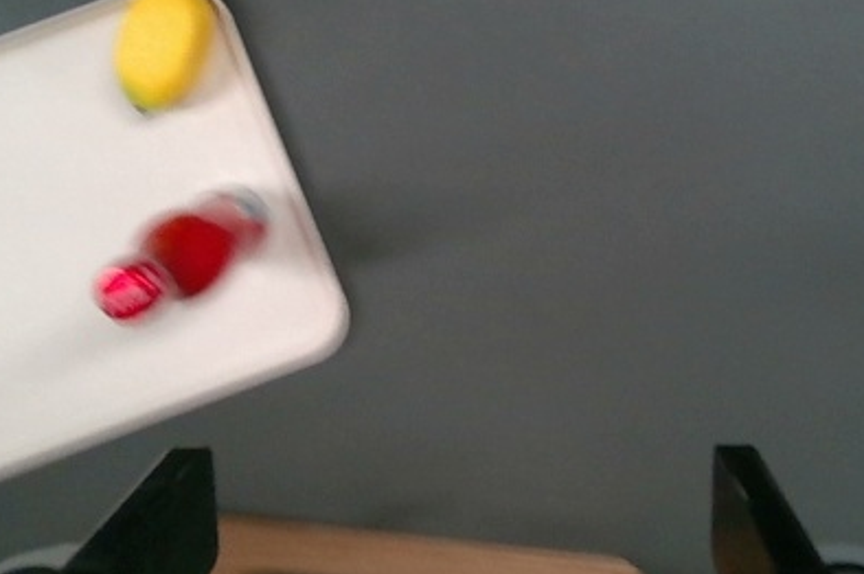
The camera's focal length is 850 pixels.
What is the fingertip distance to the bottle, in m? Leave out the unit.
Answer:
0.314
